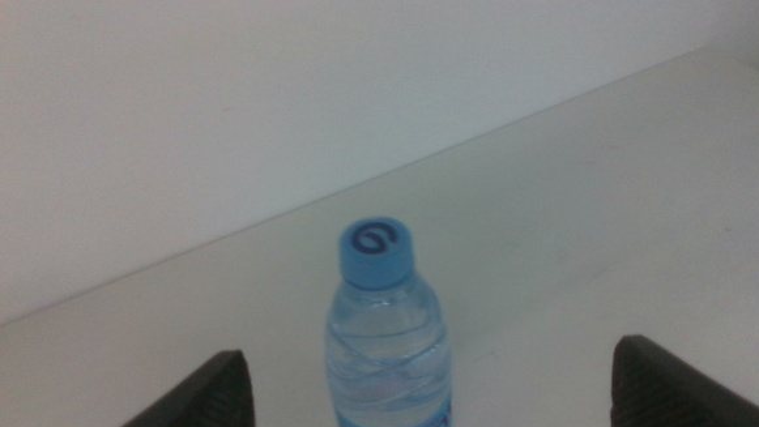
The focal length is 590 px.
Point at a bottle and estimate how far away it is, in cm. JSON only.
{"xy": [387, 346], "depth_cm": 26.3}
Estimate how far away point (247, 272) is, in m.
0.467
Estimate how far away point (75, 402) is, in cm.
38.5
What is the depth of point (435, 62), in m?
0.510
